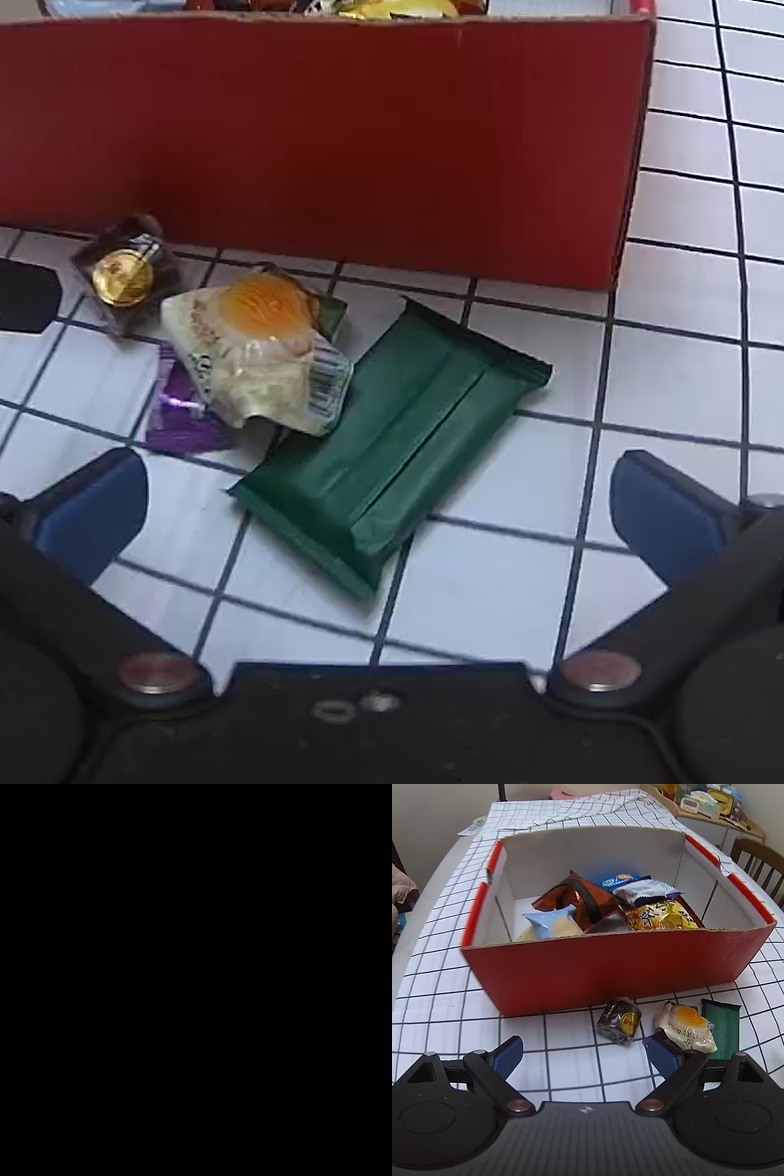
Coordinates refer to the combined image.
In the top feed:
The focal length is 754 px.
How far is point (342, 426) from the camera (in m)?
0.213
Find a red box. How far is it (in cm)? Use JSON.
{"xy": [278, 140], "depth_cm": 21.6}
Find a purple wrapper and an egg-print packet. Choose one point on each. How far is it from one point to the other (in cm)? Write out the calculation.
Purple wrapper: at (182, 418), depth ≈ 22.3 cm
Egg-print packet: at (258, 352), depth ≈ 20.5 cm
Offset in the image plane ≈ 3.5 cm
Depth offset = 22.3 - 20.5 = 1.8 cm
Distance = √(offset in the image plane² + depth offset²) = √(3.5² + 1.8²) = 3.9 cm
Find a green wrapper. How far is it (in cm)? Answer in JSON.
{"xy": [399, 447], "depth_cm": 20.7}
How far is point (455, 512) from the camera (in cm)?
20.5
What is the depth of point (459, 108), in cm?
19.0
